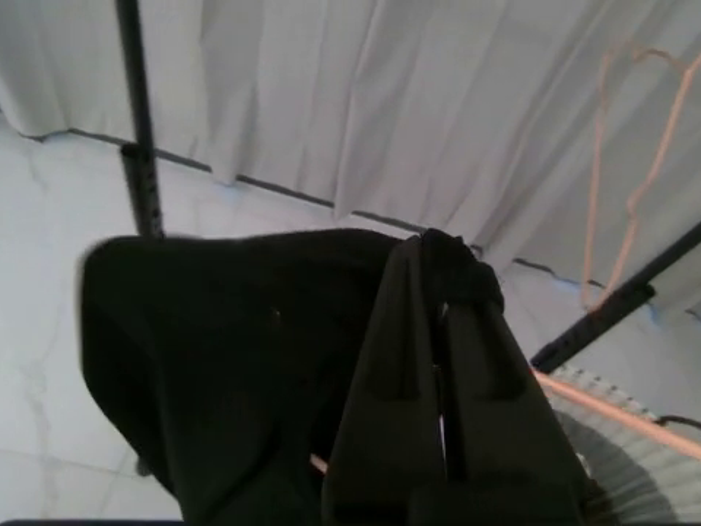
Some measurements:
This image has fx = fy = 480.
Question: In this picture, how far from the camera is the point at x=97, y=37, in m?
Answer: approx. 1.29 m

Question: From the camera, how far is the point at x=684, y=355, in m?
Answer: approx. 1.59 m

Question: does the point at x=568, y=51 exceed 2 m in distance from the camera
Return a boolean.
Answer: false

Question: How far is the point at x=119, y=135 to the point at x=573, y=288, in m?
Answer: approx. 1.60 m

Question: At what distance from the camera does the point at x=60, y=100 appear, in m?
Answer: approx. 1.44 m

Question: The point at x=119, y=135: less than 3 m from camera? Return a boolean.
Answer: true

